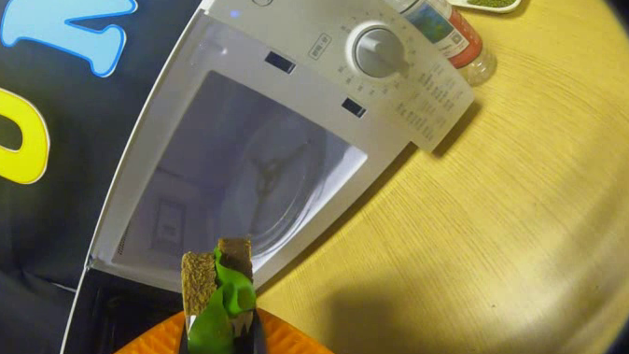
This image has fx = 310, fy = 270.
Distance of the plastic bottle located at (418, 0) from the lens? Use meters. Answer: 0.197 metres
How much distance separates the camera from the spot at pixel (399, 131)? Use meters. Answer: 0.247 metres
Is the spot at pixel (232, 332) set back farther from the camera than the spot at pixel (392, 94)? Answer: no
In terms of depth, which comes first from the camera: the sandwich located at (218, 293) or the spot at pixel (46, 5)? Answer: the sandwich located at (218, 293)
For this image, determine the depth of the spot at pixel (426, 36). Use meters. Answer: 0.223 metres
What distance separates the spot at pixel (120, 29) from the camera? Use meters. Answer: 0.393 metres
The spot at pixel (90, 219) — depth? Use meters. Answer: 0.607 metres
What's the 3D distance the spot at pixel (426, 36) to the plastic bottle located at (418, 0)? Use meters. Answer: 0.038 metres
